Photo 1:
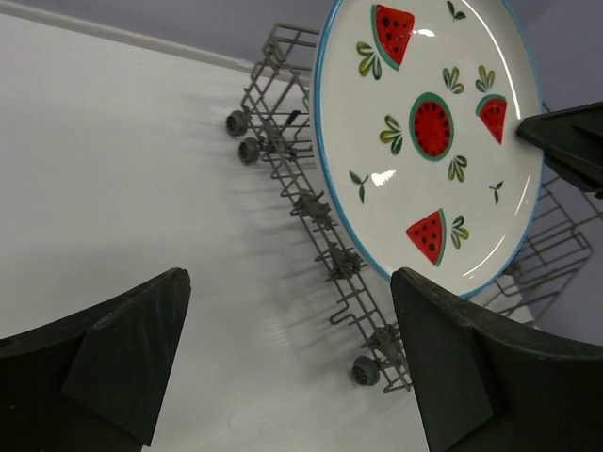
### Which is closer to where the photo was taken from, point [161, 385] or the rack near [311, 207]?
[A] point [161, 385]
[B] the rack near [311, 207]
[A]

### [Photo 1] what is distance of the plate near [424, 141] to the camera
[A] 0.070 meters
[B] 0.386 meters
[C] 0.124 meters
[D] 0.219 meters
[D]

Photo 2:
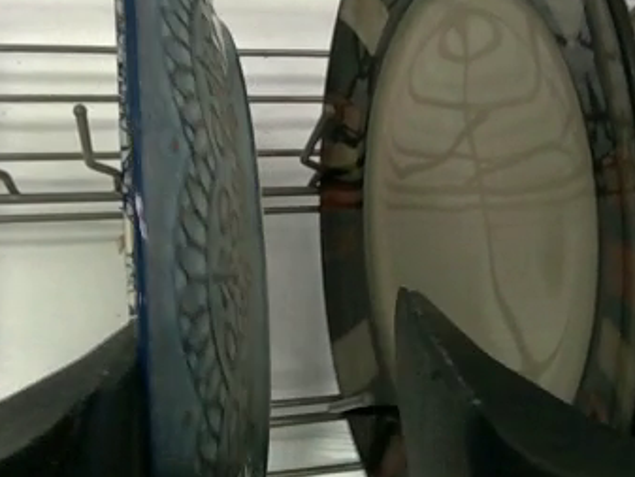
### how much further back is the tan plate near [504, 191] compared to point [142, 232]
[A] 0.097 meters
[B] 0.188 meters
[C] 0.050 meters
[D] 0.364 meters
[A]

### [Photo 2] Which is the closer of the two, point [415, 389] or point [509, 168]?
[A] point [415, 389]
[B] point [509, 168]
[A]

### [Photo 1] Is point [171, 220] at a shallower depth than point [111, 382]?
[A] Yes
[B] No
[B]

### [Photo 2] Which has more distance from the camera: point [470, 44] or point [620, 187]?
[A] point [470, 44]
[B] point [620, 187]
[A]

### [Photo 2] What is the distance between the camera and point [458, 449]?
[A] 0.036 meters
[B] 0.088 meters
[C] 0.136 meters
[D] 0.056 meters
[B]

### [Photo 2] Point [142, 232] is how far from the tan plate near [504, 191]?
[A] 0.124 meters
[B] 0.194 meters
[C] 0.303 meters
[A]

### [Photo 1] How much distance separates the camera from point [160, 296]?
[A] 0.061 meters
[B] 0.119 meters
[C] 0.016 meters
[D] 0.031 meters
[B]

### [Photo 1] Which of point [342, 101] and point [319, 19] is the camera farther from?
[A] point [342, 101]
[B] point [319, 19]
[B]

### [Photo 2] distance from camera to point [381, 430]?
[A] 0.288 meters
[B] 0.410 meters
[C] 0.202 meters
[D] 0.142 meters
[A]

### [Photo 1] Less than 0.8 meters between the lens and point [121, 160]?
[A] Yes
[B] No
[A]

